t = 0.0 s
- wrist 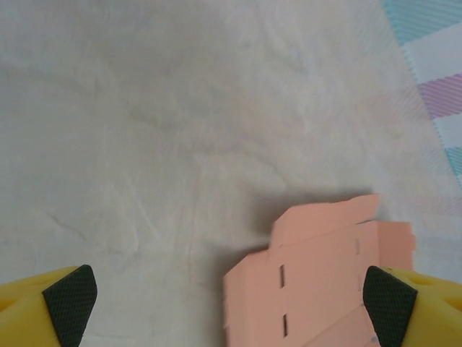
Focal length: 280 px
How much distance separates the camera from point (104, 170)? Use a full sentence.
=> The estimated depth of point (104, 170) from the camera is 17.6 cm.
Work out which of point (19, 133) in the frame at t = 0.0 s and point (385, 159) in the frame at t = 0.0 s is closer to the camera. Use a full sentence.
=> Comparing point (19, 133) in the frame at t = 0.0 s with point (385, 159) in the frame at t = 0.0 s, the nearer to the camera is point (19, 133) in the frame at t = 0.0 s.
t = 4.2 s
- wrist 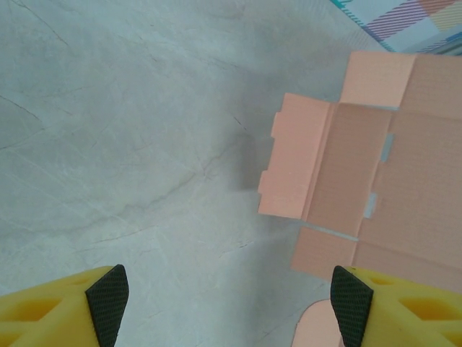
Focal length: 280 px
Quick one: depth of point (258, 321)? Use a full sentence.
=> The range from the camera to point (258, 321) is 24.3 cm.
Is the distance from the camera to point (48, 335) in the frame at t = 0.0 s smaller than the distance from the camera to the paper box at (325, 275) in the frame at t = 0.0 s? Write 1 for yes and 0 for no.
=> 1
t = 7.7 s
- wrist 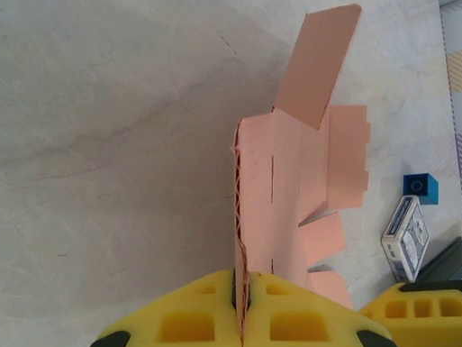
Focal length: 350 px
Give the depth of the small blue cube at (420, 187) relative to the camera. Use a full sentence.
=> Seen from the camera, the small blue cube at (420, 187) lies at a depth of 44.8 cm.
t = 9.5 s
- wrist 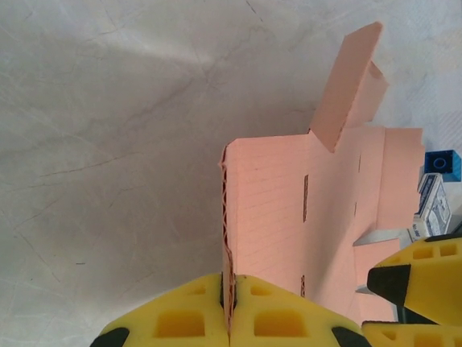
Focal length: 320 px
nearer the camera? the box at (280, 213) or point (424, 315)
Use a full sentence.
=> In the comparison between the box at (280, 213) and point (424, 315), the closer to the camera is the box at (280, 213).
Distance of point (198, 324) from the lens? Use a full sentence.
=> The camera is separated from point (198, 324) by 6.9 cm.
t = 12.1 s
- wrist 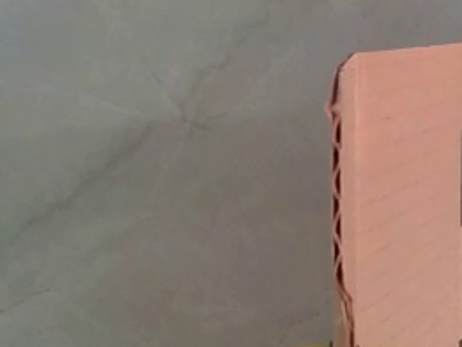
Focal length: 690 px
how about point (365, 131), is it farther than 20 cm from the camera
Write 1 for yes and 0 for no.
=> 0
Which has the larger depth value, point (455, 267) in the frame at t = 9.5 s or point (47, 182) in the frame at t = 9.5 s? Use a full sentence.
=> Between point (455, 267) in the frame at t = 9.5 s and point (47, 182) in the frame at t = 9.5 s, the greater distance from the camera belongs to point (455, 267) in the frame at t = 9.5 s.
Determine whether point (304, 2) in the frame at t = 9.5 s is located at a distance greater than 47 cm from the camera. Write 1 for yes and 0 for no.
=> 0
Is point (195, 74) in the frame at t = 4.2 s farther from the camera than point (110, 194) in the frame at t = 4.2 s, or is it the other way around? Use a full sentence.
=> Measured from the camera, the farther of point (195, 74) in the frame at t = 4.2 s and point (110, 194) in the frame at t = 4.2 s is point (195, 74) in the frame at t = 4.2 s.
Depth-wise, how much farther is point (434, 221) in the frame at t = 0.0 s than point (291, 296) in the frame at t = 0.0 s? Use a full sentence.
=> Along the optical axis, point (434, 221) in the frame at t = 0.0 s is offset behind point (291, 296) in the frame at t = 0.0 s by 25.3 cm.
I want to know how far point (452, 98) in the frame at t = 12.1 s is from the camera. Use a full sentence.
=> Seen from the camera, point (452, 98) in the frame at t = 12.1 s lies at a depth of 12.1 cm.
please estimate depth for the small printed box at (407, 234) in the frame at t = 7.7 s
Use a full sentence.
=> The small printed box at (407, 234) in the frame at t = 7.7 s has a depth from the camera of 41.1 cm.
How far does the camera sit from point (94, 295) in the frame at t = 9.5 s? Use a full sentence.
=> The distance between the lens and point (94, 295) in the frame at t = 9.5 s is 13.1 cm.
